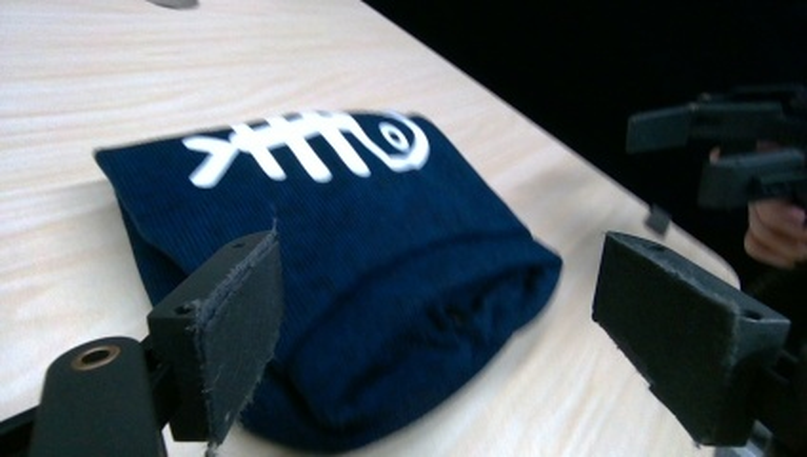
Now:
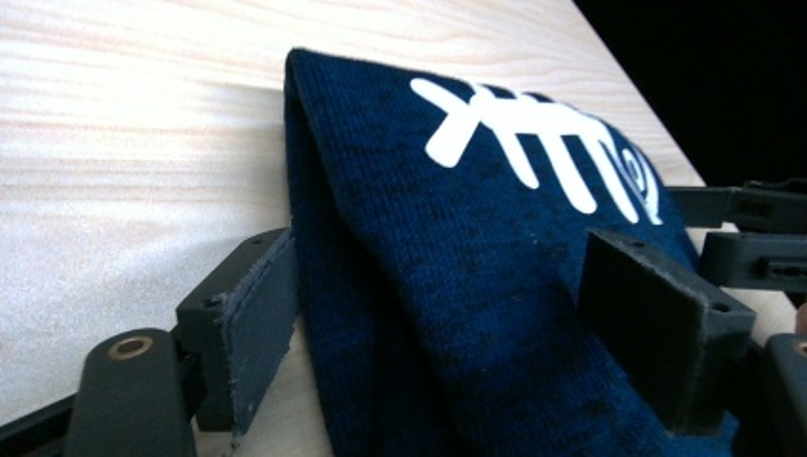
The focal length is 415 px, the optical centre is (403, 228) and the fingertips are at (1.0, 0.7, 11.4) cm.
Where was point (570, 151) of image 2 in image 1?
[312, 145]
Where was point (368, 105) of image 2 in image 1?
[151, 167]
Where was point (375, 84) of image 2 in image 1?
[156, 152]
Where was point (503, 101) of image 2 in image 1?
[258, 130]
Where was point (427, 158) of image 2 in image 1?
[193, 187]
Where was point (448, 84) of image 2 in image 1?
[214, 133]
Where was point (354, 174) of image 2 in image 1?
[141, 211]
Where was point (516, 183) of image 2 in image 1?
[267, 181]
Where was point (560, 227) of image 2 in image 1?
[301, 196]
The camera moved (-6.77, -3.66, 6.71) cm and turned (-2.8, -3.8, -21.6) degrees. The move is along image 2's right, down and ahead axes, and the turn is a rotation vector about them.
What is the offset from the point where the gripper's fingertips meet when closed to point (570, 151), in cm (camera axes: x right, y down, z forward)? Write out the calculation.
Match in image 1: (312, 145)
Lens distortion: small
With the camera's turn undone = (312, 145) rotated by (2.8, 3.8, 21.6) degrees = (380, 102)
Disparity in x = 380 − 570 = -190 px
Pixels from centre = 380 − 403 = -23 px
Depth = (focal length × move right − pixels from centre × move ahead) ÷ disparity = (415 × (-6.77) − (-23) × 6.71) ÷ (-190) = (-2809.55 − (-154.33)) ÷ (-190) = -2655.22 ÷ (-190) = 14.0 cm
Right of the camera = (x − centre x) × depth ÷ focal length = (570 − 403) × 14.0 ÷ 415 = 5.6 cm
Down from the camera = (y − centre y) × depth ÷ focal length = (151 − 228) × 14.0 ÷ 415 = -2.6 cm
Offset = (right, down, depth) − fingertips = (5.6, -2.6, 14.0) − (1.0, 0.7, 11.4) = (4.6, -3.3, 2.6) cm
If I closed now, would that point be between the fingertips? no
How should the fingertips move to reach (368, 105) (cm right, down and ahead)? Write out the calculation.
Match in image 1: (151, 167)
Lens distortion: small
With the camera's turn undone = (151, 167) rotated by (2.8, 3.8, 21.6) degrees = (226, 67)
Disparity in x = 226 − 368 = -142 px
Pixels from centre = 226 − 403 = -177 px
Depth = (focal length × move right − pixels from centre × move ahead) ÷ disparity = (415 × (-6.77) − (-177) × 6.71) ÷ (-142) = (-2809.55 − (-1187.67)) ÷ (-142) = -1621.88 ÷ (-142) = 11.4 cm
Right of the camera = (x − centre x) × depth ÷ focal length = (368 − 403) × 11.4 ÷ 415 = -1.0 cm
Down from the camera = (y − centre y) × depth ÷ focal length = (105 − 228) × 11.4 ÷ 415 = -3.4 cm
Offset = (right, down, depth) − fingertips = (-1.0, -3.4, 11.4) − (1.0, 0.7, 11.4) = (-2.0, -4.1, 0.0) cm
If I closed now, would that point be between the fingertips? no
